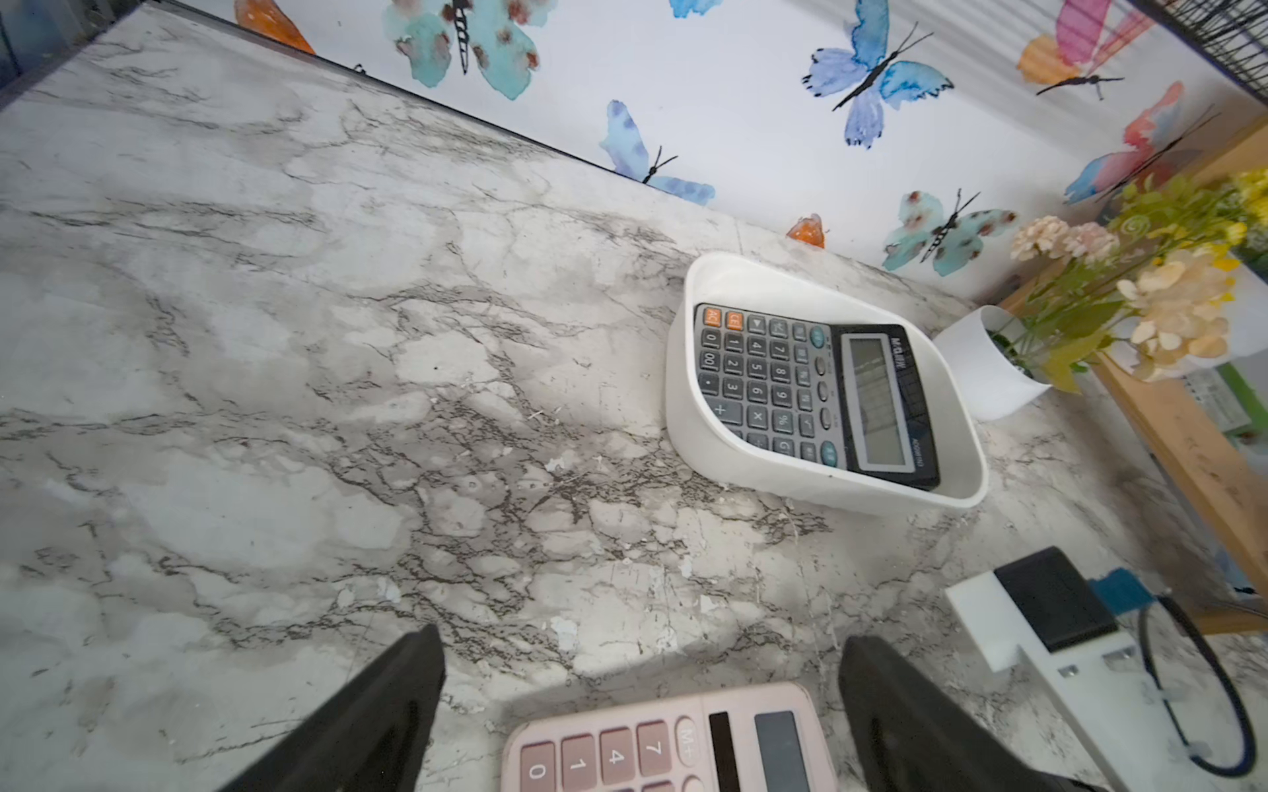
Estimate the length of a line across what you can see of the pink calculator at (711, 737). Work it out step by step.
Actual size ≈ 15.7 cm
Edges: (510, 737), (823, 737)
Size in the image = 823 − 510 = 313 px
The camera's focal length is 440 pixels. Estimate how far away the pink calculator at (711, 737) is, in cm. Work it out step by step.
Depth = focal length × actual size / size in the image = 440 × 15.7 / 313 = 22.1 cm
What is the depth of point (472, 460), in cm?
26.1
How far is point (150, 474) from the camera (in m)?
0.206
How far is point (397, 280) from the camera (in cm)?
30.1
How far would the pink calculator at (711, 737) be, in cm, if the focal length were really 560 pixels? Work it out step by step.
Depth = focal length × actual size / size in the image = 560 × 15.7 / 313 = 28.1 cm
